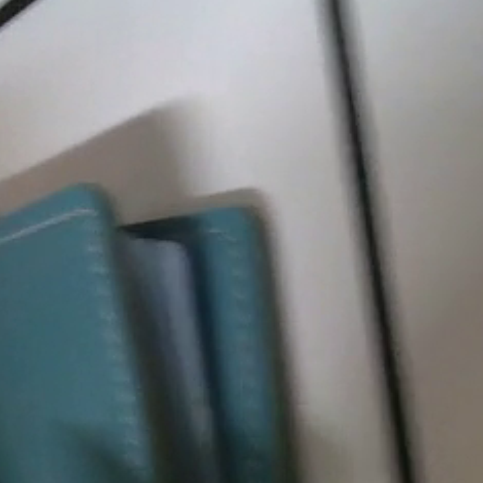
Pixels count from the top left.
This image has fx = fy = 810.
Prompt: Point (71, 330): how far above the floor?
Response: roughly 0.6 inches

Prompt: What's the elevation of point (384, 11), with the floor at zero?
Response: roughly 0.0 inches

